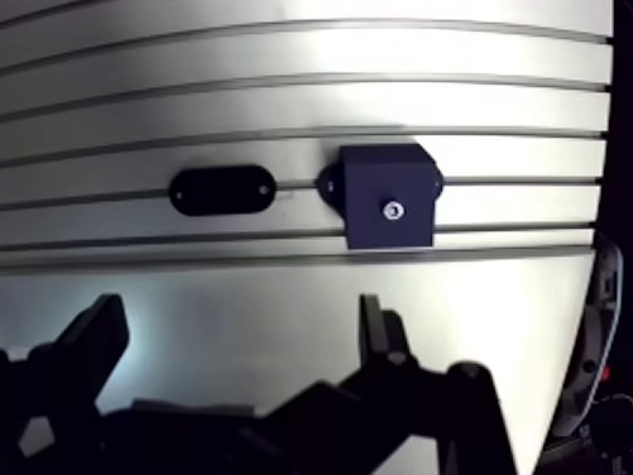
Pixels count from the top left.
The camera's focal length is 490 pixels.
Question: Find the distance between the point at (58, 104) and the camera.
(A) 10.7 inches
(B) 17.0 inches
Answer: (B) 17.0 inches

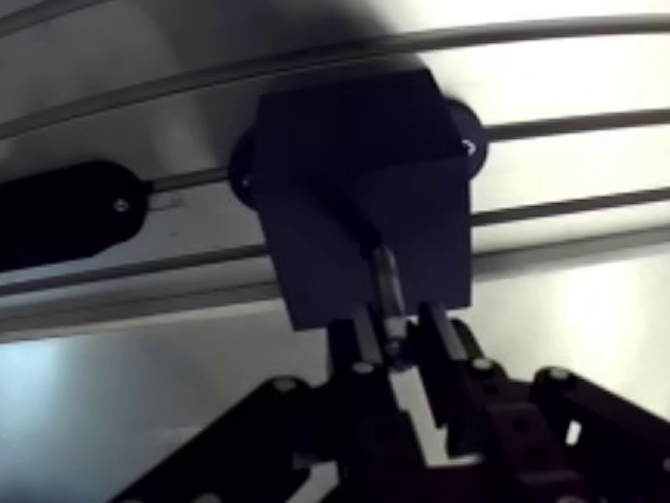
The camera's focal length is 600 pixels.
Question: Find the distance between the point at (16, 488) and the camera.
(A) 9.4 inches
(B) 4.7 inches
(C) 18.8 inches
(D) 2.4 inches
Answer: (C) 18.8 inches

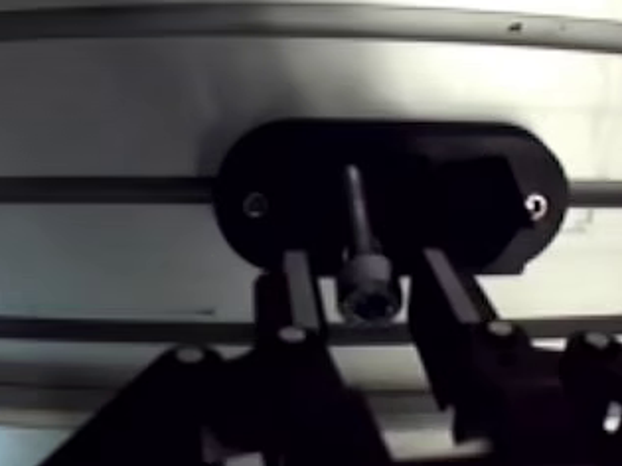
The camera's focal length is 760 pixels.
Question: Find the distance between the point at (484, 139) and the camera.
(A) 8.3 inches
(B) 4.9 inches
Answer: (A) 8.3 inches

